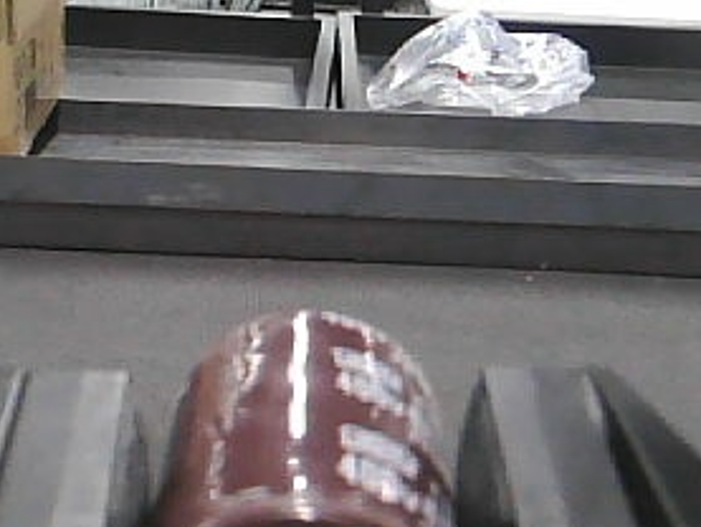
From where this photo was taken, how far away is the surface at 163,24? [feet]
5.4 ft

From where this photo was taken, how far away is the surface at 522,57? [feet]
5.1 ft

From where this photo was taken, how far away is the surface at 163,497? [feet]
0.3 ft

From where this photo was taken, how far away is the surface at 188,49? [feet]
5.6 ft

